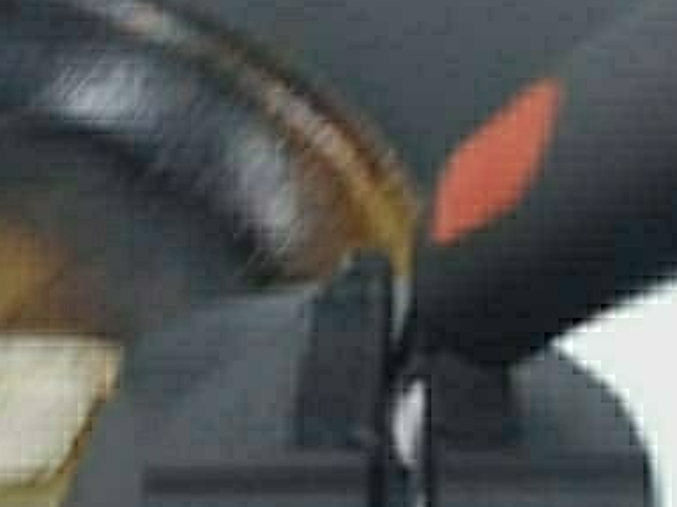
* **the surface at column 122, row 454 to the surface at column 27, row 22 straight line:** 124 millimetres
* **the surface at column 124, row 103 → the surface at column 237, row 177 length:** 37 millimetres
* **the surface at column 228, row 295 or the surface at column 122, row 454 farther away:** the surface at column 228, row 295
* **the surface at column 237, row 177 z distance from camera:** 302 millimetres
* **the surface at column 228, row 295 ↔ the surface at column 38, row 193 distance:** 57 millimetres
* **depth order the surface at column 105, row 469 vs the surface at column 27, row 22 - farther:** the surface at column 27, row 22
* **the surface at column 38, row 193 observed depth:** 300 millimetres
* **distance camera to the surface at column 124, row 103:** 309 millimetres
